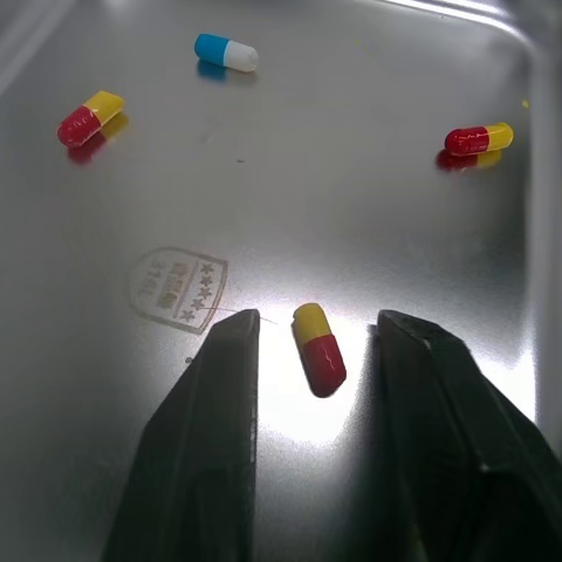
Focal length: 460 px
Before I go further, how long is the red-yellow capsule at (323, 368) in inches?
Answer:
approx. 0.8 inches
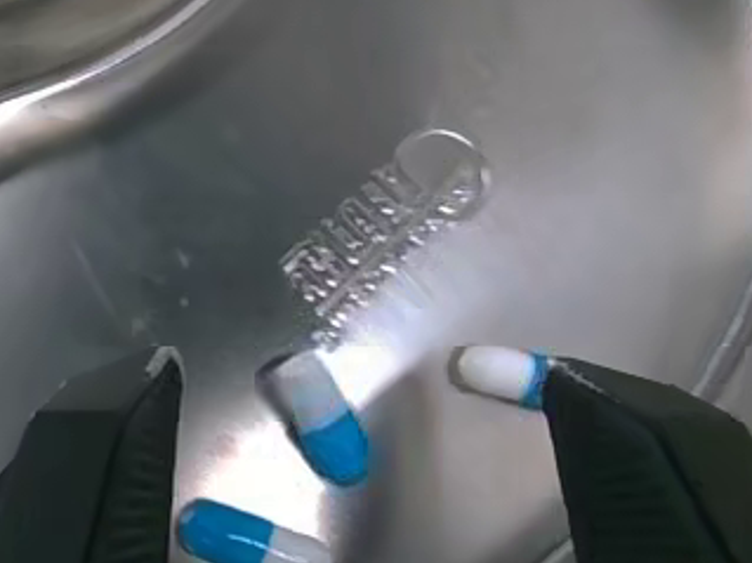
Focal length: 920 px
Before I go further, how long is the blue-white capsule at (300, 385) in inches?
Answer:
approx. 0.8 inches
